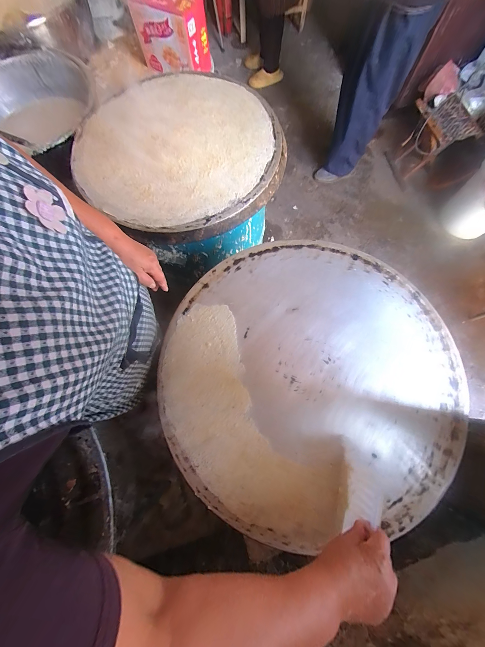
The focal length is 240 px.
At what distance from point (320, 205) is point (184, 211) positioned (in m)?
1.157

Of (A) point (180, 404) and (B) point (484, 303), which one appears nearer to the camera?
(A) point (180, 404)

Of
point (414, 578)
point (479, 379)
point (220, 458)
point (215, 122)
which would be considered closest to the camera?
point (220, 458)

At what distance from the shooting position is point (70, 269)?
240 mm

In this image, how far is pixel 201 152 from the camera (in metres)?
0.702

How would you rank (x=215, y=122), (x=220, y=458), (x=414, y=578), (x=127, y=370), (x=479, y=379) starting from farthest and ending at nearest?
(x=479, y=379), (x=215, y=122), (x=414, y=578), (x=220, y=458), (x=127, y=370)

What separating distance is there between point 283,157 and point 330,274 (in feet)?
1.411

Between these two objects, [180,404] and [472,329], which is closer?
[180,404]

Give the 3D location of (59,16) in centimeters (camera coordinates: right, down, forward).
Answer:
(-75.7, -127.0, 99.1)

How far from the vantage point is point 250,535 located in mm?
427

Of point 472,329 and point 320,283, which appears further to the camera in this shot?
point 472,329

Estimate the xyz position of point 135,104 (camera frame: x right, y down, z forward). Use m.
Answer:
(-0.340, -0.692, 0.757)

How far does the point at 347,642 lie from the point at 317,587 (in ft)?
1.342

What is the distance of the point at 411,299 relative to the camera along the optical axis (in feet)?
1.789

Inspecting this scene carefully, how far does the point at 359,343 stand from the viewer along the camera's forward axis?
51.3 cm

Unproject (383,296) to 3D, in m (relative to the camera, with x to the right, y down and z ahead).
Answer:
(0.320, -0.062, 0.545)

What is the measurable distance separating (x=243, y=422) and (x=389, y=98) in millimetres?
1520

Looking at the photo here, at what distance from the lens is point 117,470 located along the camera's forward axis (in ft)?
2.181

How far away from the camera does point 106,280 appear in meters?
0.304

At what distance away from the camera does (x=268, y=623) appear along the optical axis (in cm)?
21.6

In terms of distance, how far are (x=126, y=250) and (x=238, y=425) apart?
1.262 ft

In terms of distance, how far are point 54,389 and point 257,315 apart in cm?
39.8

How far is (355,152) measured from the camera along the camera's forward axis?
1353mm
